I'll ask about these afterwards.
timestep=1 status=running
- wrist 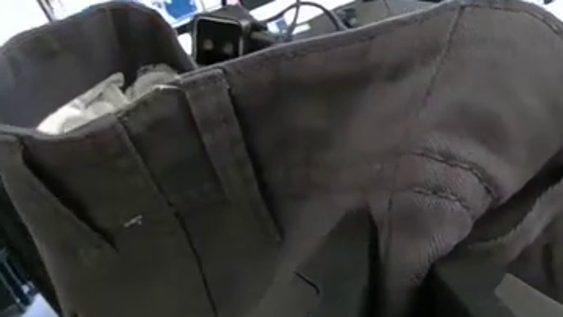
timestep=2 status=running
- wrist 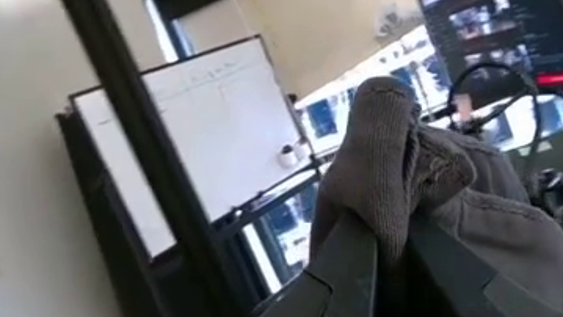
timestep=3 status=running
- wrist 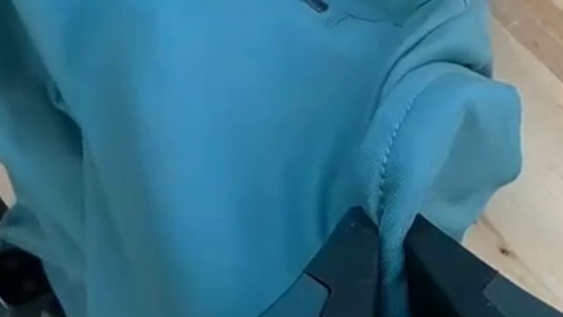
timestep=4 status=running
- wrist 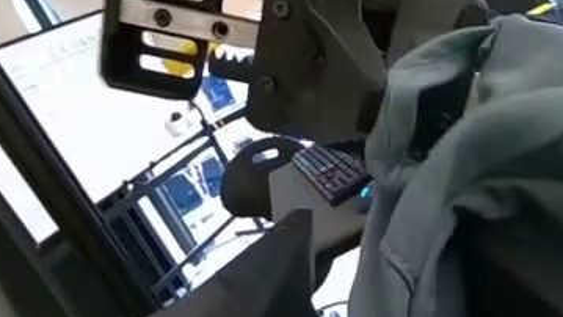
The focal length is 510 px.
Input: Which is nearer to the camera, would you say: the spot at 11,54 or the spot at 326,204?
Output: The spot at 326,204.
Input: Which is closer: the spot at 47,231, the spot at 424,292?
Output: The spot at 424,292.
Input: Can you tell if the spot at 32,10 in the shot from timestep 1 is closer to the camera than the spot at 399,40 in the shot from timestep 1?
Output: No.
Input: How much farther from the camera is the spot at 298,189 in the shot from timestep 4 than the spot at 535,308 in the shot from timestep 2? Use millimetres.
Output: 1261mm.
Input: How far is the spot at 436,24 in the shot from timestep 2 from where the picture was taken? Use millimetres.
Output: Roughly 1357mm.
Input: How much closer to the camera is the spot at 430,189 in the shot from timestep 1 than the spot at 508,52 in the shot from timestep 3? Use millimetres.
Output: 191mm.
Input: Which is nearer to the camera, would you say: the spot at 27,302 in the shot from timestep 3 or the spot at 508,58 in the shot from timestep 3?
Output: The spot at 508,58 in the shot from timestep 3.
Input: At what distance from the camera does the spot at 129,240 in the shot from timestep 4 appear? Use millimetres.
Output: Roughly 3017mm.
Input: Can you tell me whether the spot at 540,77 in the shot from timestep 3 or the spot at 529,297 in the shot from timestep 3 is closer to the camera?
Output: The spot at 529,297 in the shot from timestep 3.
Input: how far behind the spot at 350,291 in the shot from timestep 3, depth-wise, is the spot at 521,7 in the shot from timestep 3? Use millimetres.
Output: Roughly 208mm.
